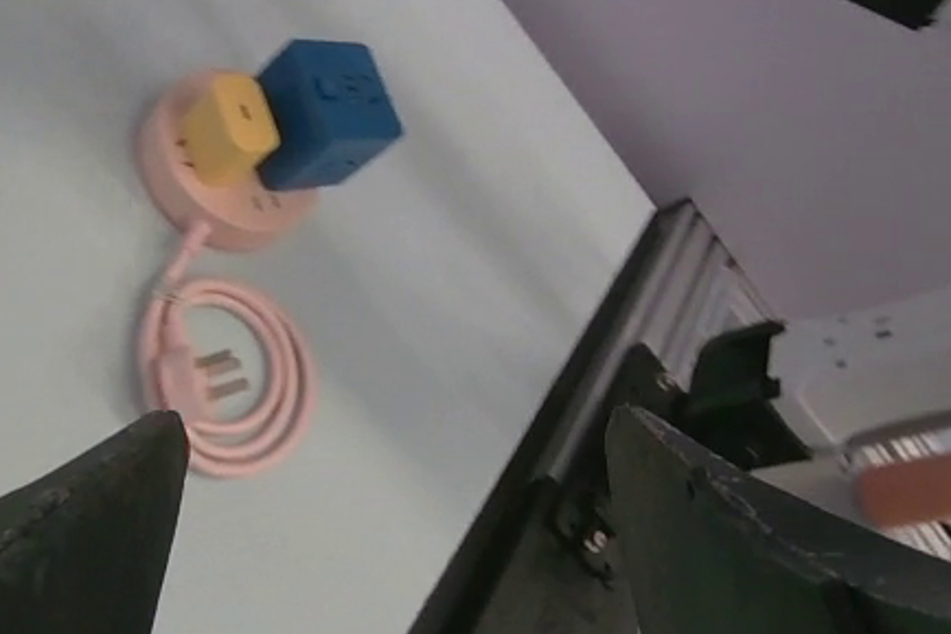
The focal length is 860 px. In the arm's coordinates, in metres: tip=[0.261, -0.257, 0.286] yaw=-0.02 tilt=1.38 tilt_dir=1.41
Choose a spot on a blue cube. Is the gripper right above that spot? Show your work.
Blue cube: at (323, 86)
Going straight down, the gripper lands at: (2, 609)
Offset right in the image ≈ 0.087 m
Offset up in the image ≈ 0.256 m
Image right, in the arm's axes = (cos(yaw), sin(yaw)) = (cos(-0.02), sin(-0.02)) = (1.000, -0.020)
Image up, in the arm's axes = (-sin(yaw), cos(yaw)) = (0.020, 1.000)
Move = offset right * image right + offset up * image up = 0.087 * (1.000, -0.020) + 0.256 * (0.020, 1.000) = (0.092, 0.254) m
Goal = tip + move = (0.261, -0.257) + (0.092, 0.254) = (0.353, -0.003) m
Length of the move = sqrt(0.092^2 + 0.254^2) = 0.270 m
Lined up (within 0.02 m)? 0.270 >= 0.02, so no
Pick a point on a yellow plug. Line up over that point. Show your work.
Yellow plug: at (231, 130)
Going straight down, the gripper lands at: (2, 609)
Offset right in the image ≈ 0.049 m
Offset up in the image ≈ 0.222 m
Image right, in the arm's axes = (cos(yaw), sin(yaw)) = (cos(-0.02), sin(-0.02)) = (1.000, -0.020)
Image up, in the arm's axes = (-sin(yaw), cos(yaw)) = (0.020, 1.000)
Move = offset right * image right + offset up * image up = 0.049 * (1.000, -0.020) + 0.222 * (0.020, 1.000) = (0.053, 0.221) m
Goal = tip + move = (0.261, -0.257) + (0.053, 0.221) = (0.314, -0.036) m
Length of the move = sqrt(0.053^2 + 0.221^2) = 0.227 m
Already lined up (within 0.02 m)? 0.227 >= 0.02, so no
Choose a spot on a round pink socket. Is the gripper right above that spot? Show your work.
Round pink socket: at (246, 213)
Going straight down, the gripper lands at: (2, 609)
Offset right in the image ≈ 0.080 m
Offset up in the image ≈ 0.210 m
Image right, in the arm's axes = (cos(yaw), sin(yaw)) = (cos(-0.02), sin(-0.02)) = (1.000, -0.020)
Image up, in the arm's axes = (-sin(yaw), cos(yaw)) = (0.020, 1.000)
Move = offset right * image right + offset up * image up = 0.080 * (1.000, -0.020) + 0.210 * (0.020, 1.000) = (0.084, 0.208) m
Goal = tip + move = (0.261, -0.257) + (0.084, 0.208) = (0.345, -0.049) m
Length of the move = sqrt(0.084^2 + 0.208^2) = 0.224 m
Lined up (within 0.02 m)? 0.224 >= 0.02, so no
